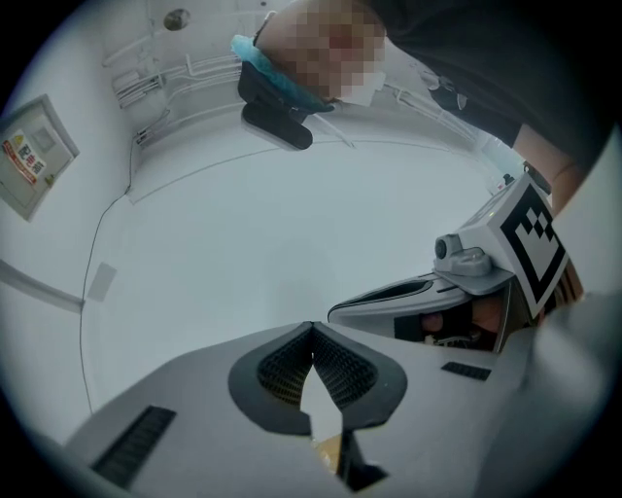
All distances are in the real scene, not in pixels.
* **d(the point at (430, 154), the point at (369, 226)):** 163.9cm.
* **the point at (321, 249) distance from lens:** 56.4cm.
* **measured depth of the point at (224, 318):** 42.1cm.
* **dist the point at (224, 318) to the point at (424, 154):** 214.5cm.
* **the point at (407, 222) / the point at (335, 310) distance:** 78.2cm.
